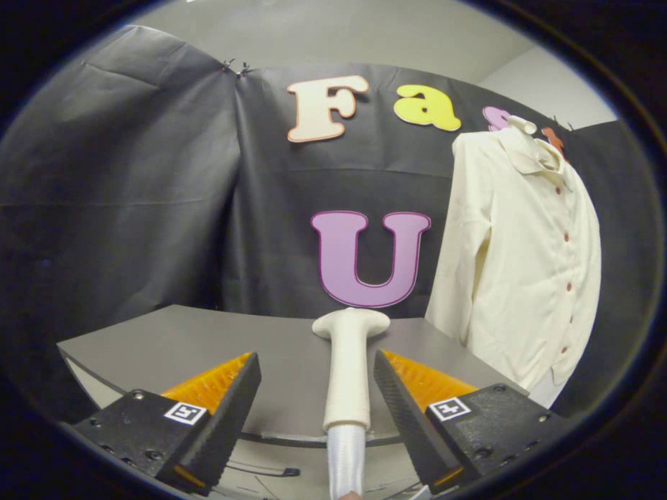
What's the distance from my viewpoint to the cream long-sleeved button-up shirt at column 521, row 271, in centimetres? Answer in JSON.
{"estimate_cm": 25.2}
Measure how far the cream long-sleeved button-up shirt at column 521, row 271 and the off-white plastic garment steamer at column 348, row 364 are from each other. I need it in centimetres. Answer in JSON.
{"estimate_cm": 27.5}
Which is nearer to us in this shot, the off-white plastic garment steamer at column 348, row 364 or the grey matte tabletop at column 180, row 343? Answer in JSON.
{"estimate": "off-white plastic garment steamer"}
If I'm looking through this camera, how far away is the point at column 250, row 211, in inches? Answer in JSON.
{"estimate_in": 23.4}
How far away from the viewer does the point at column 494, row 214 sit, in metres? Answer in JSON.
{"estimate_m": 0.267}
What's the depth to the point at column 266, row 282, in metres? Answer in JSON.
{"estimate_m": 0.615}
